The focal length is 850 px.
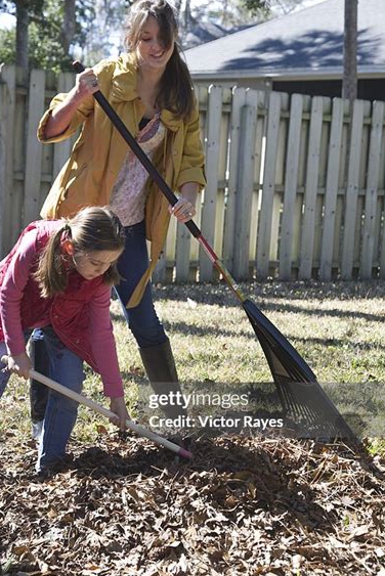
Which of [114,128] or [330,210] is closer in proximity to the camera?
[114,128]

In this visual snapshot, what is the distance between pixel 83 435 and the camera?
13.3 feet

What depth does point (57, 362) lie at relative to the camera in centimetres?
366

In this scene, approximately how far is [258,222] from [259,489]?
5966 millimetres

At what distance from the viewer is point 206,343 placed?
5.89m

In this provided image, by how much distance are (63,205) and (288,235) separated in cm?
584

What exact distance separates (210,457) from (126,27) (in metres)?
1.92

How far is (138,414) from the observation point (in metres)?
4.35

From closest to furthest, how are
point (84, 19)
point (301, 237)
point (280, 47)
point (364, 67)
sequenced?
point (301, 237)
point (364, 67)
point (280, 47)
point (84, 19)

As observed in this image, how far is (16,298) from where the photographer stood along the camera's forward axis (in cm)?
334

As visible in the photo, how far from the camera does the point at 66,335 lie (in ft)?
11.8

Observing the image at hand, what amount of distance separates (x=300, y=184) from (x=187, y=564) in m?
6.99

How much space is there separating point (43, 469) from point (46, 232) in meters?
1.02

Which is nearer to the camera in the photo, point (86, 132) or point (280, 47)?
point (86, 132)

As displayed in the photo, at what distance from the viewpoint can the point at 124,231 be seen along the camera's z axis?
12.6 feet

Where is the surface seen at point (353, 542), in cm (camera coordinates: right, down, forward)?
(58, 91, 305)

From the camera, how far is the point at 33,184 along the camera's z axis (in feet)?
25.9

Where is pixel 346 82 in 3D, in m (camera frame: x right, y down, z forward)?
(2.32, -3.10, 12.84)

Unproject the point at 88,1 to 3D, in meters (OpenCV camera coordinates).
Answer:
(-5.74, -15.83, 46.98)

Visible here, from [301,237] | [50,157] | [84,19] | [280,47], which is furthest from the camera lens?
[84,19]

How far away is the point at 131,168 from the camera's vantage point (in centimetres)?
387

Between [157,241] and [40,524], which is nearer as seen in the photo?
[40,524]

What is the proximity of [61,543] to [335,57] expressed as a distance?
1330 centimetres
